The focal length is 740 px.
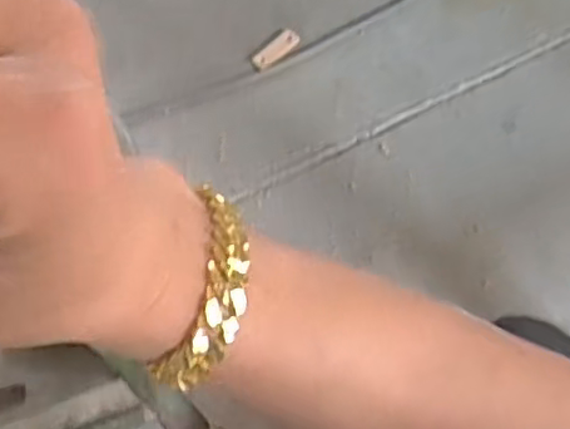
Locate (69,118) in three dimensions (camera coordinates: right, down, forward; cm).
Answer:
(-3.3, -1.5, 11.1)

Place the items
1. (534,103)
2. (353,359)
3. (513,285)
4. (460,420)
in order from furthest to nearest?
(534,103), (513,285), (460,420), (353,359)

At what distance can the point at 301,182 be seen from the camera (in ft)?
3.414

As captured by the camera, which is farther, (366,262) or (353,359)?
(366,262)

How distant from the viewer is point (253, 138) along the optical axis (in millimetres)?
1065

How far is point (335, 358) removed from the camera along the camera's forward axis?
0.669ft

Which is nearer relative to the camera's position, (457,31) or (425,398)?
(425,398)

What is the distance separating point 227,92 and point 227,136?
0.267ft

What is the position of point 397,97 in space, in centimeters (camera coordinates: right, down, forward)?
(15.8, -17.0, 109.6)

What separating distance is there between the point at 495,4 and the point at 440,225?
1.360 feet

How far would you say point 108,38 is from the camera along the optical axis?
3.799ft

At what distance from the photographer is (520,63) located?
1139 millimetres

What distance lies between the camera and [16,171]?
0.107m

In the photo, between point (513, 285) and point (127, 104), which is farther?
point (127, 104)

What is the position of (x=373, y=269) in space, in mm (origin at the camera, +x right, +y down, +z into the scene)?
(110, 68, 980)

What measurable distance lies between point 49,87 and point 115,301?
6.8cm

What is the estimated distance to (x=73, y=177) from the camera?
115 millimetres

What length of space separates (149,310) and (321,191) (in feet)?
2.832

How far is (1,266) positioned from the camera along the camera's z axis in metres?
0.124

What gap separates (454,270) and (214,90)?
1.403ft

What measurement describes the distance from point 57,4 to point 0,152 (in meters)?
0.035

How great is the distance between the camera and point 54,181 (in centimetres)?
11.3

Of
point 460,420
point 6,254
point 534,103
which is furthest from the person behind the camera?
point 534,103
